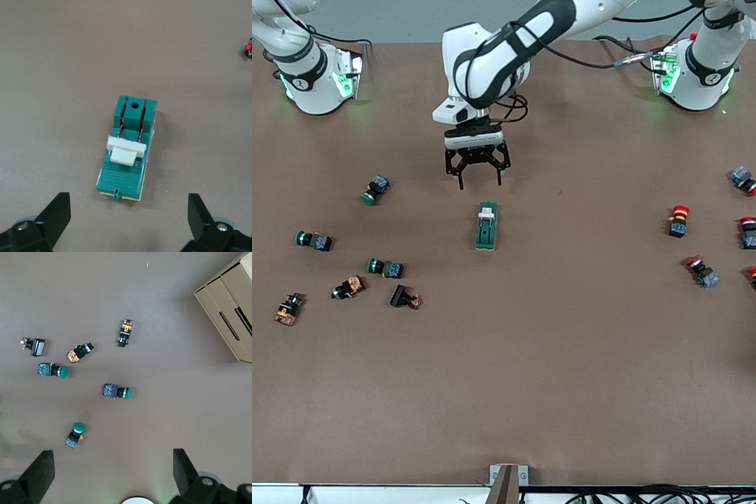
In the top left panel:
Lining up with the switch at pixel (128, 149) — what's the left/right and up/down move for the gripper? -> 0.3 centimeters to the left, 3.8 centimeters up
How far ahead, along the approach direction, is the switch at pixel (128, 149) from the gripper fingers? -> 3.7 centimeters
